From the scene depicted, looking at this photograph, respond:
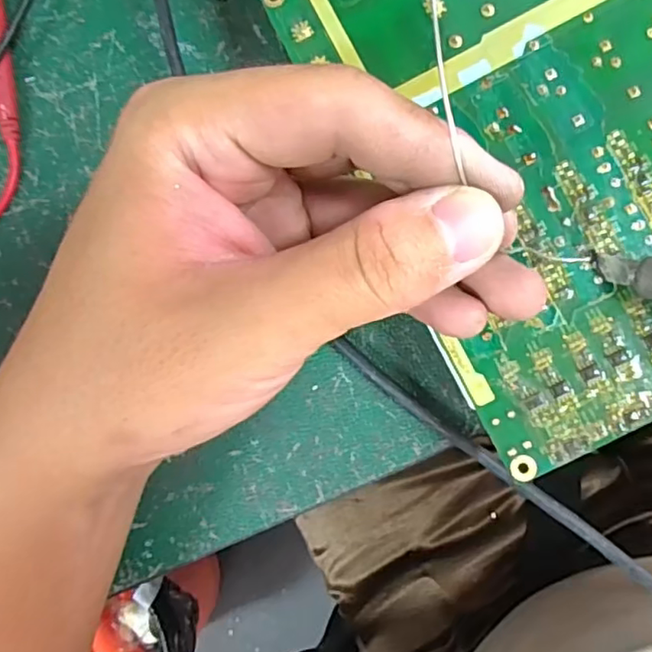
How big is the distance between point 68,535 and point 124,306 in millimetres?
73

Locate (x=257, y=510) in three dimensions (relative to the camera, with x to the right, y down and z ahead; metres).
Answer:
(-0.025, 0.068, 0.225)

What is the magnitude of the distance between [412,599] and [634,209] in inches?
11.86

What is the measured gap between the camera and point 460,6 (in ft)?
0.618

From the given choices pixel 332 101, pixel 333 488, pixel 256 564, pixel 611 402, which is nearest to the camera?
pixel 332 101

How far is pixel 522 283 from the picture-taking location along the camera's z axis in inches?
5.65

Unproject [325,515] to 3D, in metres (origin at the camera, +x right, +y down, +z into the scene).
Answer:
(0.000, 0.134, 0.433)

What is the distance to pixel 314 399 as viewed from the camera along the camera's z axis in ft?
0.735

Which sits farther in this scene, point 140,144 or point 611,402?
point 611,402

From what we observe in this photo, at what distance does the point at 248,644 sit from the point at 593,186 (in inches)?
40.20

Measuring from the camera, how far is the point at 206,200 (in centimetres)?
12.9

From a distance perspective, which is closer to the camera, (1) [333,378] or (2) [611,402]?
(2) [611,402]

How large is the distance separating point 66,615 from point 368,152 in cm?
15.7

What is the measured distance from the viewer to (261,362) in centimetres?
12.3

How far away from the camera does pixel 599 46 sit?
182 mm

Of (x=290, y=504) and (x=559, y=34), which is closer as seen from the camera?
(x=559, y=34)

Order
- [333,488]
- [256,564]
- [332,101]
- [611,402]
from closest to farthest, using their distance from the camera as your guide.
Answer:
[332,101] < [611,402] < [333,488] < [256,564]

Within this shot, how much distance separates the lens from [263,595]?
1.007 m

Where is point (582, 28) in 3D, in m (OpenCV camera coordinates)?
(0.081, -0.094, 0.183)

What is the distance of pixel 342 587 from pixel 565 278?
0.338 meters

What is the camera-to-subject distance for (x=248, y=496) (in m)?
0.226

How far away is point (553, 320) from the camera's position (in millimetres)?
181

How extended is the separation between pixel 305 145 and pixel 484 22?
0.103 m
